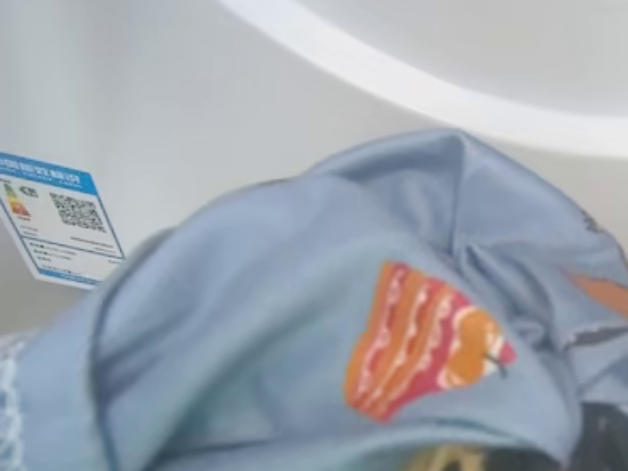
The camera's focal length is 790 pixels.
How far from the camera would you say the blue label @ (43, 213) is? approx. 49.3 centimeters
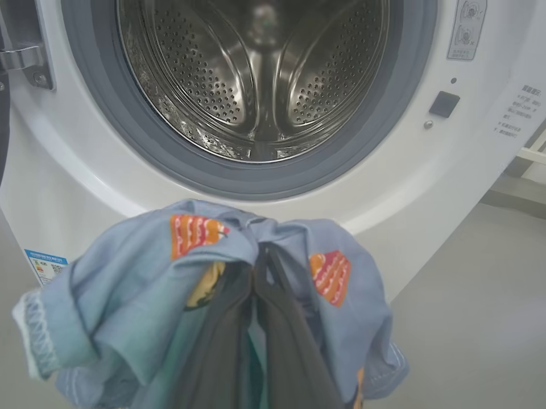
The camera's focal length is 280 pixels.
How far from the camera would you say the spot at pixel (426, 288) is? approx. 70.5 centimeters
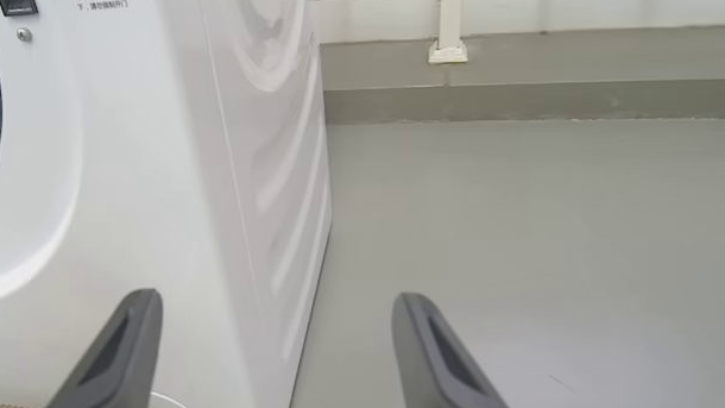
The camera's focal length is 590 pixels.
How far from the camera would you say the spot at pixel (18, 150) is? approx. 35.4 centimeters
